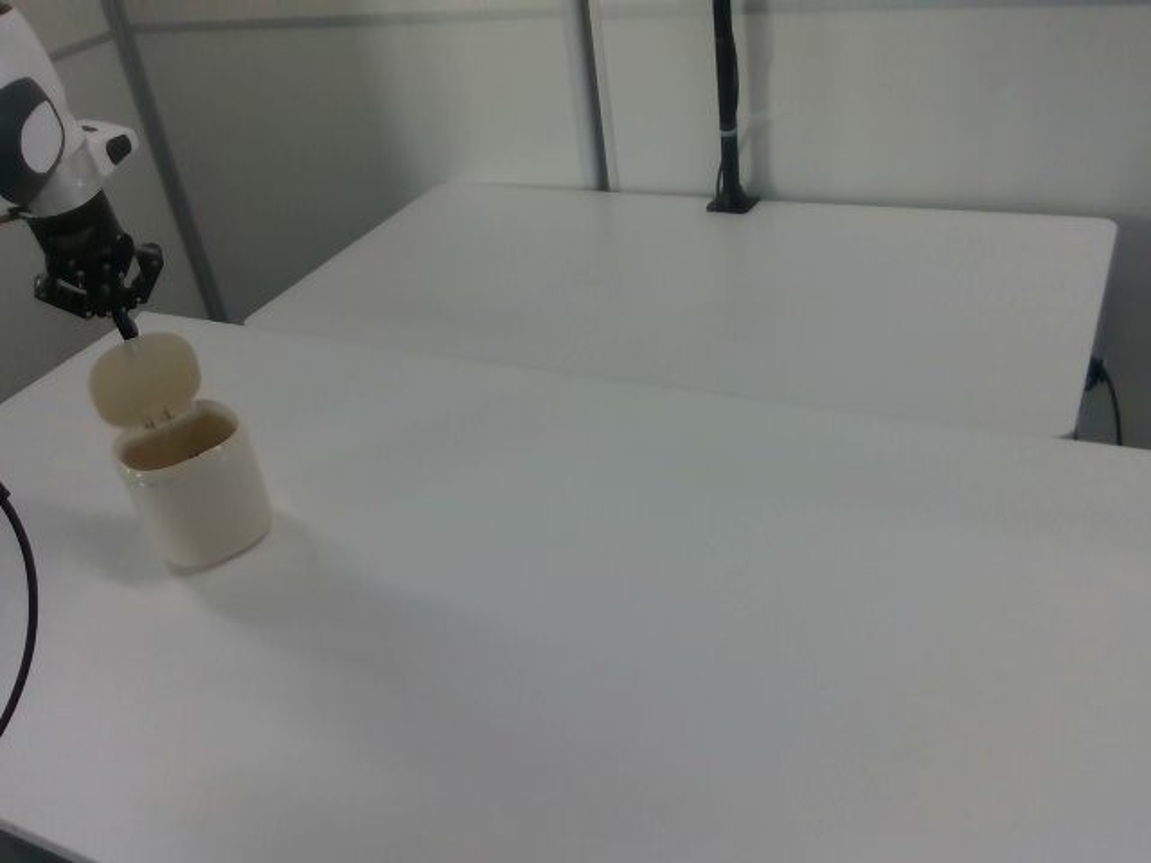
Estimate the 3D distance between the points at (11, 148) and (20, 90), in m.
0.06
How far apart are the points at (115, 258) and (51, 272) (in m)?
0.06
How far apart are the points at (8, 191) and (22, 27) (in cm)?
14.8
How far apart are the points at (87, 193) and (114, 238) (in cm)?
6.1
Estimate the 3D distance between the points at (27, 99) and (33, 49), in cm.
6.3
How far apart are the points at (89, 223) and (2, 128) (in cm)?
17.2
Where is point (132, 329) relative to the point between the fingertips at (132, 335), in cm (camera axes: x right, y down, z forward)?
0.7, -0.4, -1.7
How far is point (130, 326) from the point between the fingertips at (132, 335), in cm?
2.3
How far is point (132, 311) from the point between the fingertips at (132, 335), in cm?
3.6
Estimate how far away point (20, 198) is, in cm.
89.6
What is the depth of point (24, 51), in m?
0.91
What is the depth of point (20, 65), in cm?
90.6
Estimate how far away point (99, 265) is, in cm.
108.2
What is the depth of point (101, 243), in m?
1.04
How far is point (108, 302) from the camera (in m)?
1.11
